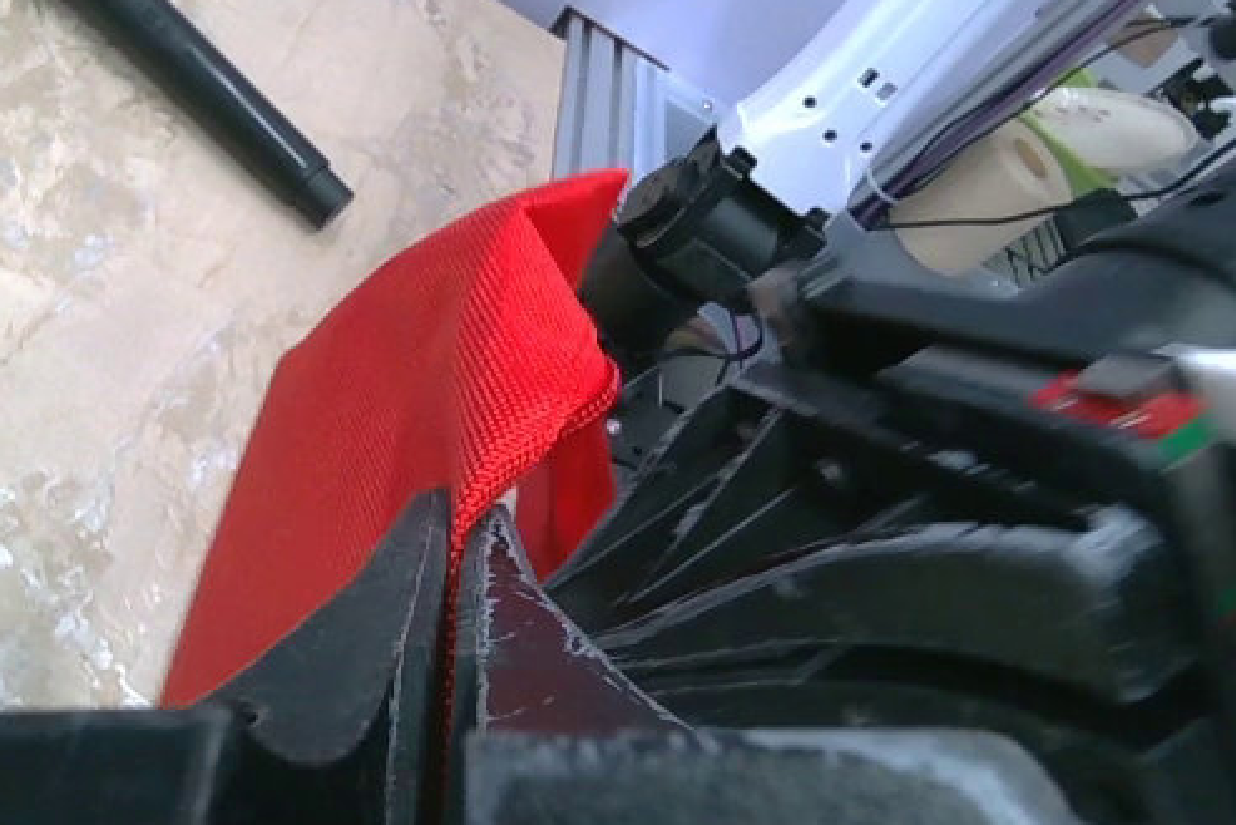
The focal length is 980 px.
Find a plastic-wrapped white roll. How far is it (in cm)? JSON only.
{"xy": [1006, 174], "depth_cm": 77.6}
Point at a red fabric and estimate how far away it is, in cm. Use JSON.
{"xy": [455, 367], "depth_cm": 14.6}
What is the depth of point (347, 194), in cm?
50.5
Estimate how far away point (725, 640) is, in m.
0.162
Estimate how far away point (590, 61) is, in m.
0.743
